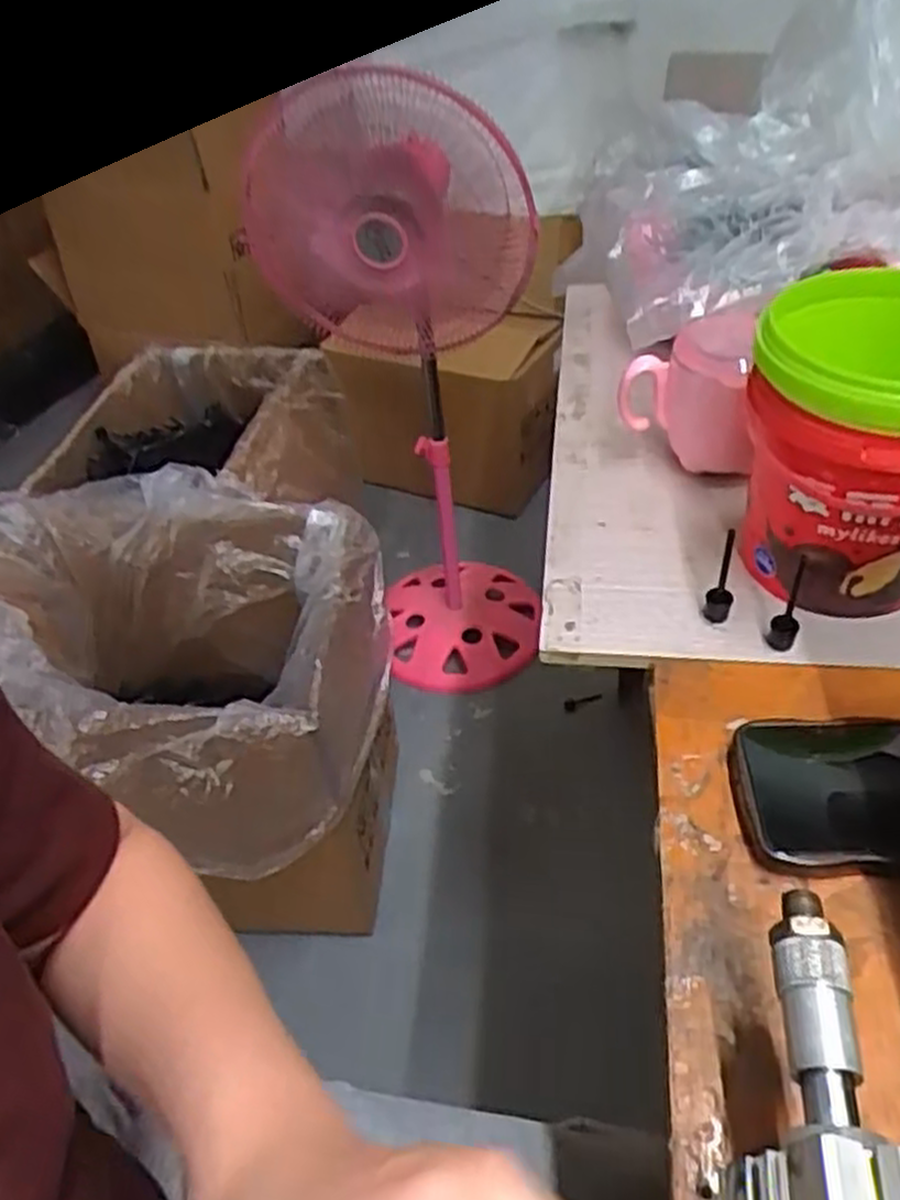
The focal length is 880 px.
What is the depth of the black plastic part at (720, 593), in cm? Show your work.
Edge pixels: (735, 532), (705, 620)
Physical span ≈ 5.2 cm
Span in the image = √((735 - 705)² + (620 - 532)²) = 93 px
Depth = focal length × physical span / span in the image = 880 × 5.2 / 93 = 49.2 cm
